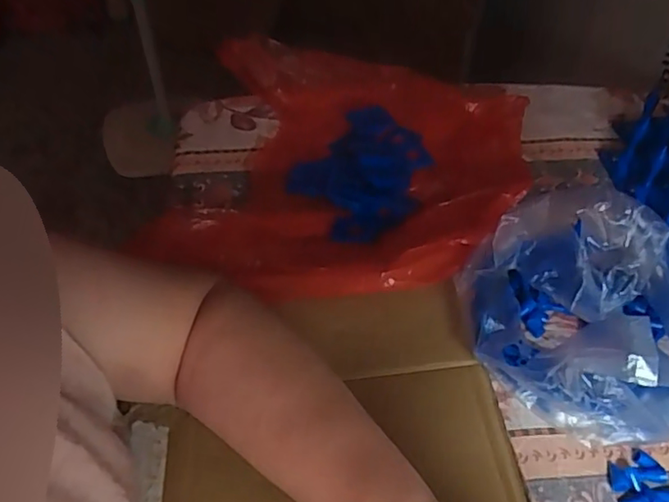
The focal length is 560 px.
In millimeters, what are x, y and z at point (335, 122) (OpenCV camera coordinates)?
(1, -136, 597)

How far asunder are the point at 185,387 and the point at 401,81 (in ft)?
1.399

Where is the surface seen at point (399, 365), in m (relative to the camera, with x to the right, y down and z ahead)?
(0.047, 0.082, 0.402)

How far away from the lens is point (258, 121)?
0.610m

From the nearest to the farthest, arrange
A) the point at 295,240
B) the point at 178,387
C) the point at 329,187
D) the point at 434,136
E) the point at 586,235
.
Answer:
1. the point at 178,387
2. the point at 586,235
3. the point at 295,240
4. the point at 329,187
5. the point at 434,136

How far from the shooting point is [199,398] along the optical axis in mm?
330

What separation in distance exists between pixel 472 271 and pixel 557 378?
12.4 centimetres

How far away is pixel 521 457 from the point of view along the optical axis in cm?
35.9

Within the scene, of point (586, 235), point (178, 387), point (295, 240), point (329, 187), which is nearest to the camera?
point (178, 387)

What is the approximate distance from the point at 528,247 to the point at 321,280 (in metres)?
0.161

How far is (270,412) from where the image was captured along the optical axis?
0.949 feet

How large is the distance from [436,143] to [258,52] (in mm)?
225

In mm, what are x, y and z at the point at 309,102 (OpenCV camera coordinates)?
(-27, -163, 624)

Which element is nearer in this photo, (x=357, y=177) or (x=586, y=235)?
(x=586, y=235)

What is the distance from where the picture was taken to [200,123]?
615 millimetres

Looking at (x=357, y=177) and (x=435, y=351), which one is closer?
(x=435, y=351)

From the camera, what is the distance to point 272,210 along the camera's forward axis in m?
0.507

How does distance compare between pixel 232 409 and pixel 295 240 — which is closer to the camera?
pixel 232 409

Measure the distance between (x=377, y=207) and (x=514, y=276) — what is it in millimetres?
140

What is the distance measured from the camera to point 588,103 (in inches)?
25.31

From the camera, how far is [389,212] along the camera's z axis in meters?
0.508

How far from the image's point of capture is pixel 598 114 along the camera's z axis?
633mm

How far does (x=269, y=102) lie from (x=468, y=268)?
0.313 metres
